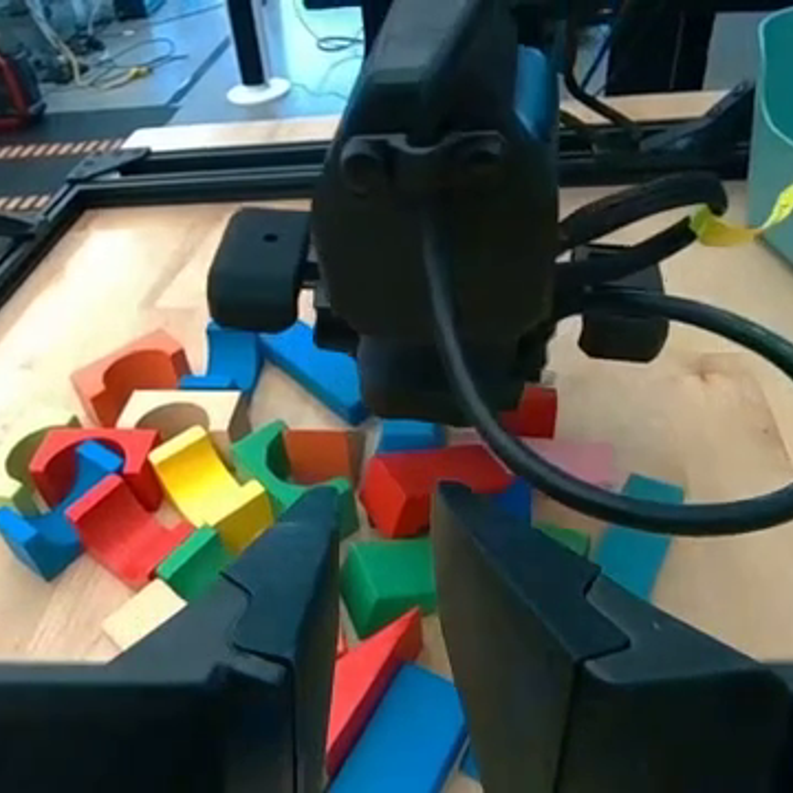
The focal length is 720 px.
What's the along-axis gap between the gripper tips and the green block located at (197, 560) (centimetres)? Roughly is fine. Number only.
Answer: 16
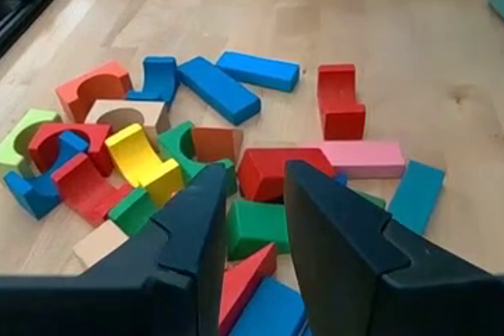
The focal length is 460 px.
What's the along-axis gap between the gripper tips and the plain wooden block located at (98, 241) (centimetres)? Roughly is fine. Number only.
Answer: 14
